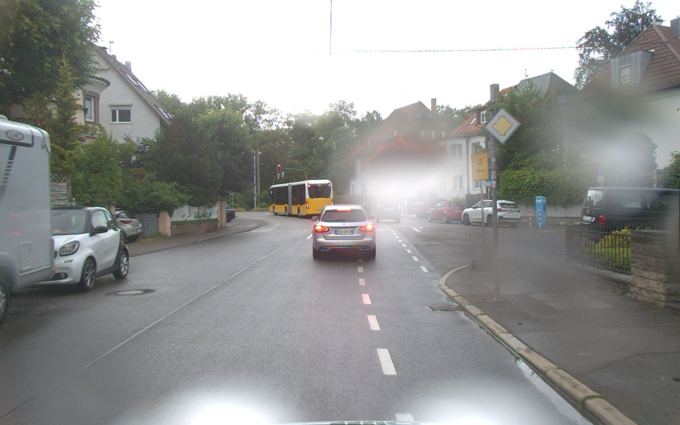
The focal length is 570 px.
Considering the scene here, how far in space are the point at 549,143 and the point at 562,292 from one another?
32.9 meters

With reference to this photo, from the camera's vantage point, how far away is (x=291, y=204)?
58.7 m

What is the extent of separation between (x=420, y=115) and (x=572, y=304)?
63.7m

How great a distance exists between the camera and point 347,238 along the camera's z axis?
14882 millimetres

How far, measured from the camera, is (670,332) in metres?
6.66

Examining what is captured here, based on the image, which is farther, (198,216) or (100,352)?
(198,216)

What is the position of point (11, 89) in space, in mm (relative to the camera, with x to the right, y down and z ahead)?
(-12718, -4324, 21758)

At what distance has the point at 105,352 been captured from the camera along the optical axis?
6.05 metres

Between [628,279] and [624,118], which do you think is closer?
[628,279]

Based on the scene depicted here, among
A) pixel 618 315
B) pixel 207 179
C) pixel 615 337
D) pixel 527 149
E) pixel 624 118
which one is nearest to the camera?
pixel 615 337

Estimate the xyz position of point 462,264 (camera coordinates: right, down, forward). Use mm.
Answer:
(3061, 1387, 15022)

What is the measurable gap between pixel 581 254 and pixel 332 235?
6.03m

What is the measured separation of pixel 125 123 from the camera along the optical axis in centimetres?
4354

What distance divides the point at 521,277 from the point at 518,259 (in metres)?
4.00

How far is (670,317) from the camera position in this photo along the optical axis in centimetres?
740

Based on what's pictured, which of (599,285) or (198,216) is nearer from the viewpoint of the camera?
(599,285)

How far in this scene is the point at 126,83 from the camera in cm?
4085

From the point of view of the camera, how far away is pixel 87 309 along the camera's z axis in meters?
8.76

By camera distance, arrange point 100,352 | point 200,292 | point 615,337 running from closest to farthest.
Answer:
point 100,352 → point 615,337 → point 200,292

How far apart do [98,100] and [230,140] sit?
8078mm

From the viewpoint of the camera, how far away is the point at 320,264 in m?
15.2

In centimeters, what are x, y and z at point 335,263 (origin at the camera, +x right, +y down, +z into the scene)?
(-27, 138, 1523)

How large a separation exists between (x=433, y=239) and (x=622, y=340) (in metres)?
16.8
